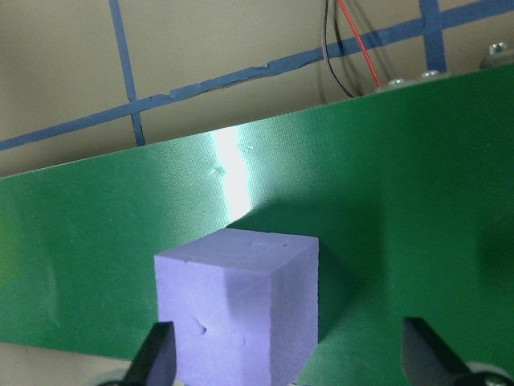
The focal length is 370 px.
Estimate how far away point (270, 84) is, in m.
0.261
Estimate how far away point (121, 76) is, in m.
0.320
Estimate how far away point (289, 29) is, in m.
0.249
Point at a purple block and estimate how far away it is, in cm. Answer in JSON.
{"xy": [238, 289], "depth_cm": 15.3}
